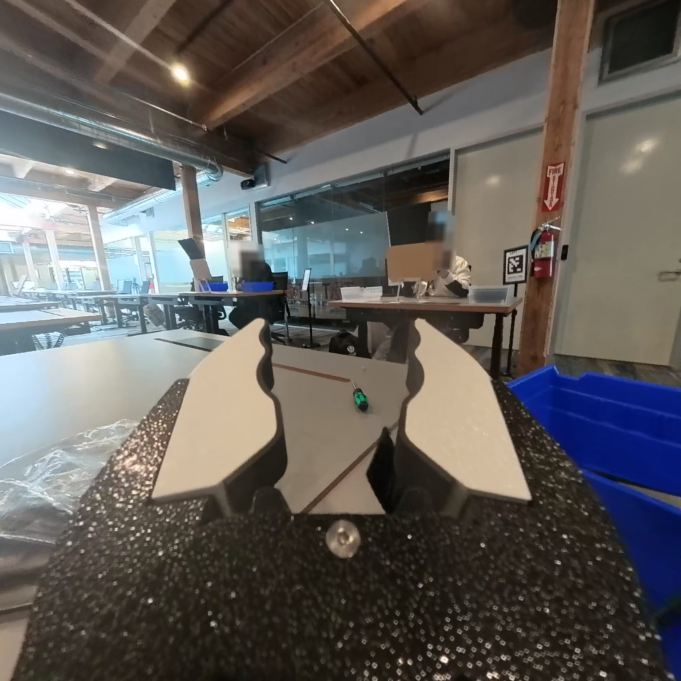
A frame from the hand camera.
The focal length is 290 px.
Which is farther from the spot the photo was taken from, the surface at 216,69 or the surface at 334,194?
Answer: Looks like the surface at 334,194.
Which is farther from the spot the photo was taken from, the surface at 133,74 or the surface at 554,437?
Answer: Looks like the surface at 133,74.
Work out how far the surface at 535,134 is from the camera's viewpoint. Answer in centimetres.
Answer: About 299 cm from the camera.
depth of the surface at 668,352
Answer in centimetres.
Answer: Approximately 275 cm.
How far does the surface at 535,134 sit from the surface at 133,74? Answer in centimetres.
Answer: I get 461 cm.
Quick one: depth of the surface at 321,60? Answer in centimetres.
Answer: Roughly 283 cm.
